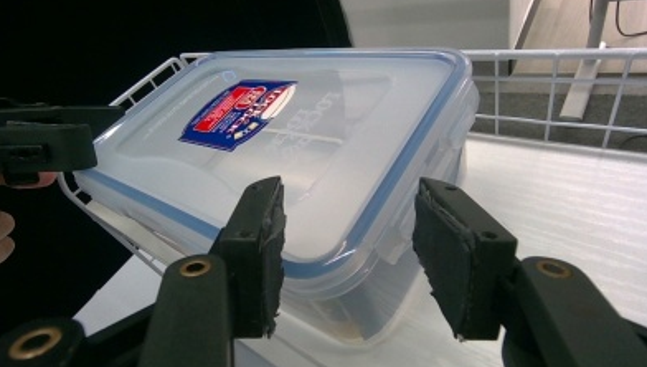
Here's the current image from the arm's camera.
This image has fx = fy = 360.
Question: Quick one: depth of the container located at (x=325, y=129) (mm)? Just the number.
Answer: 135

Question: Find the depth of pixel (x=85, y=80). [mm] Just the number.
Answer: 1017

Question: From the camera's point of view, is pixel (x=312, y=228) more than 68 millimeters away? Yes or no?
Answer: yes

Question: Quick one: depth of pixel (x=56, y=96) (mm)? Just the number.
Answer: 976

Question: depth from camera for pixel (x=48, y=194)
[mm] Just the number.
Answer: 1014

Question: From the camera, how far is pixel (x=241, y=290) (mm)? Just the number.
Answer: 70

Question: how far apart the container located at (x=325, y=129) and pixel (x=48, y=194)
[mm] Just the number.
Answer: 1183

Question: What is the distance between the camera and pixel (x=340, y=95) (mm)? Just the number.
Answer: 157

